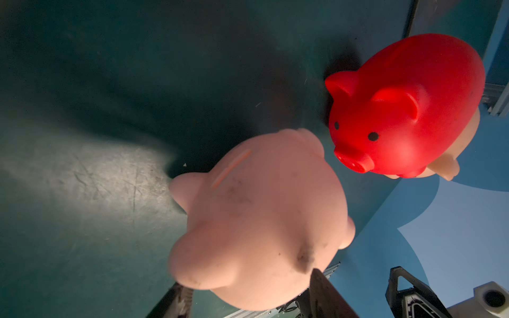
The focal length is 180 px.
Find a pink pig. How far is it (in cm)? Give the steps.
Location: (271, 225)
Endpoints: (170, 271), (340, 182)
Apparent size = sqrt((340 - 170)**2 + (271 - 182)**2) = 192 px
Actual size ~ 10.3 cm
Depth = focal length * actual size / apparent size = 180 * 10.3 / 192 = 9.7 cm
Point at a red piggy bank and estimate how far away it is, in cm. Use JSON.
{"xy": [405, 105], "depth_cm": 12.4}
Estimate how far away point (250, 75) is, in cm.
13.0
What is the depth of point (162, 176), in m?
0.131
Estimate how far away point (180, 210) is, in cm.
15.6
